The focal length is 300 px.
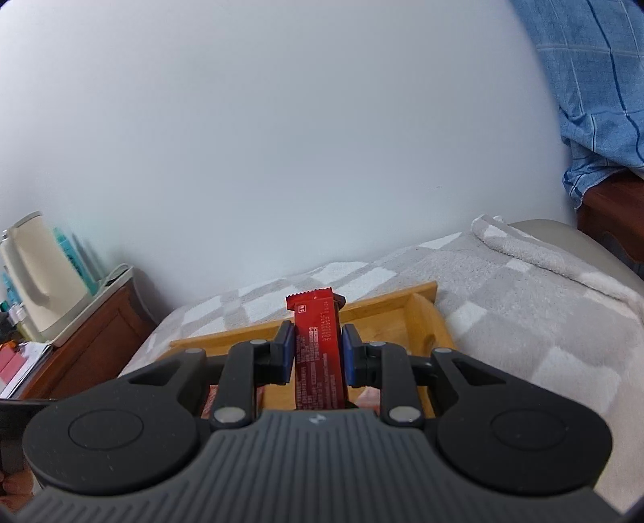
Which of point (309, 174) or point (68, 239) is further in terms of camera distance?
point (68, 239)

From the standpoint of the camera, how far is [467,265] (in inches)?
14.47

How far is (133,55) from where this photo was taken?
1.367ft

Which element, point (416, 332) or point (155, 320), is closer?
point (416, 332)

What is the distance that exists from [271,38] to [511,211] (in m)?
0.516

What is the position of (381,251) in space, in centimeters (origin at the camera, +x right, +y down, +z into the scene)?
(11.6, -0.9, 54.5)

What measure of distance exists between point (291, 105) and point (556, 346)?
486 mm

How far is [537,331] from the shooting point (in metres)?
0.218

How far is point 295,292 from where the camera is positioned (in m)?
0.496

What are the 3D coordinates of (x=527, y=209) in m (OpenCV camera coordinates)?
(0.390, -0.087, 0.458)

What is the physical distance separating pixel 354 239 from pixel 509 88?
15.65 inches

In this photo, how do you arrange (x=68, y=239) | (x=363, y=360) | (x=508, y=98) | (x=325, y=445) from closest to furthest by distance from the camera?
(x=325, y=445) → (x=363, y=360) → (x=508, y=98) → (x=68, y=239)

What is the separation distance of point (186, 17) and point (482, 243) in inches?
25.23

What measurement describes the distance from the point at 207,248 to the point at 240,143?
231mm

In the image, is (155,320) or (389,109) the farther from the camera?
(155,320)

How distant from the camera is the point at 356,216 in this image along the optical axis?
1.714ft

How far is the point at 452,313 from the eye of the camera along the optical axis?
29.5 cm

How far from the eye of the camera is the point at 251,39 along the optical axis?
397 millimetres

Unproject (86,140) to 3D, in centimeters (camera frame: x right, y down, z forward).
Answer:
(-55.0, -27.5, 51.5)

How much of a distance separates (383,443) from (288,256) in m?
0.537

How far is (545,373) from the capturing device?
7.01 inches

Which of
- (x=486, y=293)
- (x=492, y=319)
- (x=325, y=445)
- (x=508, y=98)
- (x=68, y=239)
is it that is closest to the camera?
(x=325, y=445)

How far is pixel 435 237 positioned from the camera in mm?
516
